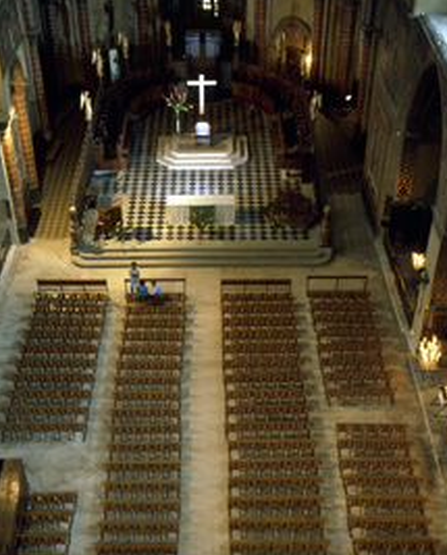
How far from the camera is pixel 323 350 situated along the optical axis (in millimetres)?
19414

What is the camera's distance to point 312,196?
2429cm

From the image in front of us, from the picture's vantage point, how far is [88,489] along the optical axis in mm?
16104

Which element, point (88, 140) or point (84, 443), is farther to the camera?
point (88, 140)

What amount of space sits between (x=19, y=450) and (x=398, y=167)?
11.1m

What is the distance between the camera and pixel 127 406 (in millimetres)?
17854

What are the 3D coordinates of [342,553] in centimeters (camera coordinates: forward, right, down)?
(1509, 213, 497)

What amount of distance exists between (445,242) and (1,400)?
32.5ft

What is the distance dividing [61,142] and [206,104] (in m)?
4.99

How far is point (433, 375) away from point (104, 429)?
7259 millimetres

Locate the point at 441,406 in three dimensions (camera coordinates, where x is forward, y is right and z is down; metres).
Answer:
(17.98, 4.59, 2.73)

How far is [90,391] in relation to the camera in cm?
1824

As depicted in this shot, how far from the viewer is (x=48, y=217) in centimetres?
2424

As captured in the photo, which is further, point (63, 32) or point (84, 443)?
point (63, 32)

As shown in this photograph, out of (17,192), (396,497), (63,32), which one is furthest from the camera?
(63,32)

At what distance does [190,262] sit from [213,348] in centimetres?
340

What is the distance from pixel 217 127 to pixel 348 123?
177 inches

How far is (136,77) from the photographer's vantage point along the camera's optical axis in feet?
92.4

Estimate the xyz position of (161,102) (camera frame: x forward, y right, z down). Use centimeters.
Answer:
(2868, -208, -572)

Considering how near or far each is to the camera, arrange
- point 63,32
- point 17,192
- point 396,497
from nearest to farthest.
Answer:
point 396,497
point 17,192
point 63,32

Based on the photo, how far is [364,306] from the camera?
68.1ft

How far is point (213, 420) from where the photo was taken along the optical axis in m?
17.8

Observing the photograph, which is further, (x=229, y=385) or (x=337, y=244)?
(x=337, y=244)
